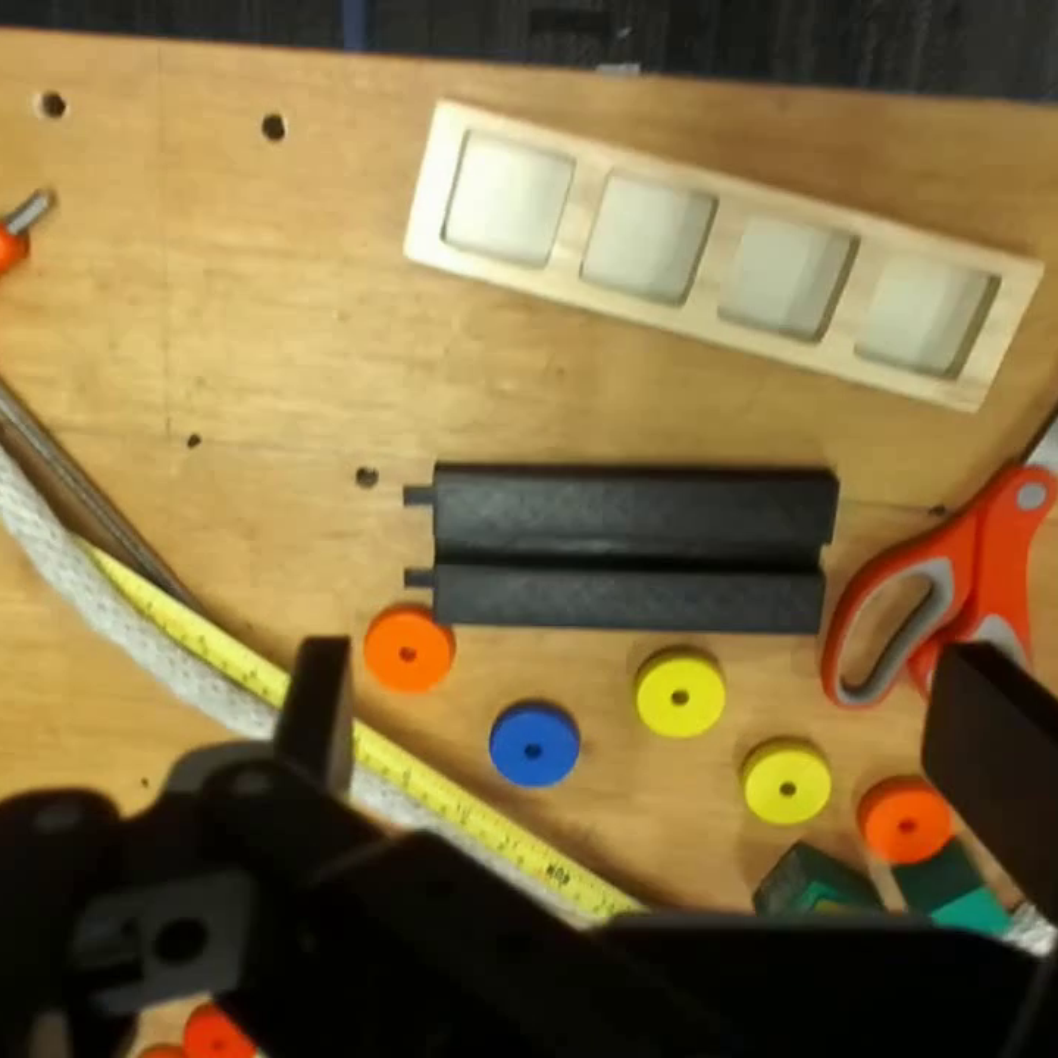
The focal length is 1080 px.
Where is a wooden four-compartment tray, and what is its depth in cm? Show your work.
Location: (716, 249)
Edge pixels: (417, 177), (1011, 340)
Size in pixels = √((1011 − 417)² + (340 − 177)²) = 616 px
Actual size ≈ 22.1 cm
Distance from the camera = focal length × actual size ÷ size in pixels = 1080 × 22.1 ÷ 616 = 38.7 cm
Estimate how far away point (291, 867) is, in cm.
10.0
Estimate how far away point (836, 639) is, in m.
0.433
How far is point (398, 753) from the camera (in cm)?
46.5
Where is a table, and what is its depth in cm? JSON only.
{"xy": [595, 833], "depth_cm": 48.4}
